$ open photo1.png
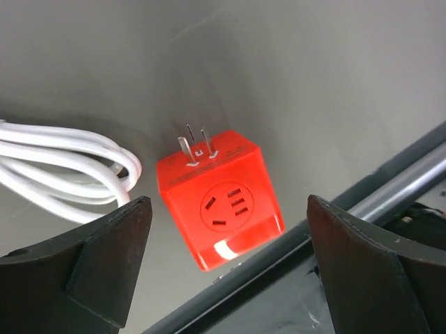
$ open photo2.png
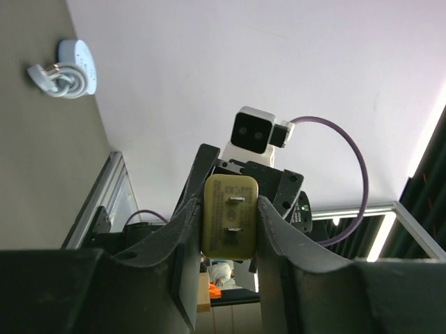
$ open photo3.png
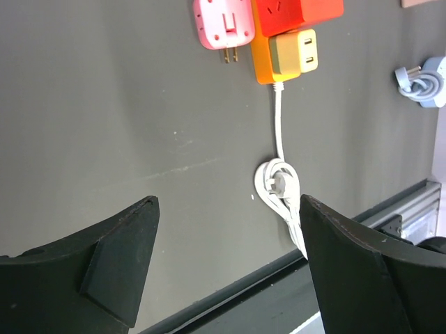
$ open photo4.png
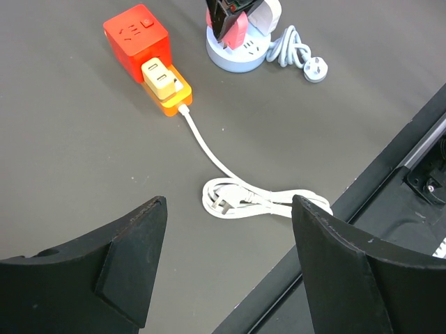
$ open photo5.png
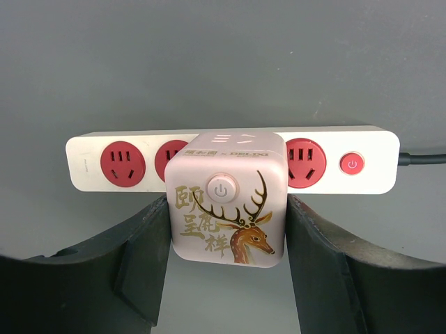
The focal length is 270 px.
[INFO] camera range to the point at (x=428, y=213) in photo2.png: 2.117 m.
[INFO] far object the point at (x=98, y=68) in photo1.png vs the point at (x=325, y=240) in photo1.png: The point at (x=98, y=68) in photo1.png.
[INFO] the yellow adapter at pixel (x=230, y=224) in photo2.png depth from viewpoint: 0.130 m.
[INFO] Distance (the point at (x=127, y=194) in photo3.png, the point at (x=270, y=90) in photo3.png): 0.217 m.
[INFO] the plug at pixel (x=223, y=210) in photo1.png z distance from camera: 0.151 m.
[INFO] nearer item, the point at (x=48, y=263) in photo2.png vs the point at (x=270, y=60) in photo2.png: The point at (x=48, y=263) in photo2.png.
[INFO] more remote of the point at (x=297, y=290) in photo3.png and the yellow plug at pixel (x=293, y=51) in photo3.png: The point at (x=297, y=290) in photo3.png.
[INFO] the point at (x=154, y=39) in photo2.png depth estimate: 0.621 m.
